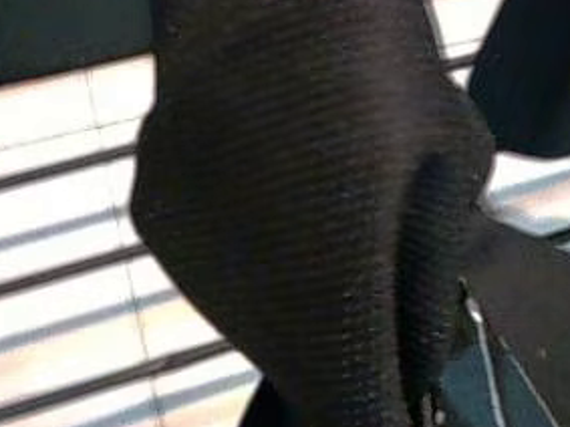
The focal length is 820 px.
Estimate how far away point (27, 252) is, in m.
0.80
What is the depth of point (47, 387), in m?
0.74
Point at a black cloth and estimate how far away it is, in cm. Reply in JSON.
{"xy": [313, 166], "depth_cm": 6.2}
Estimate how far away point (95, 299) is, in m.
0.79
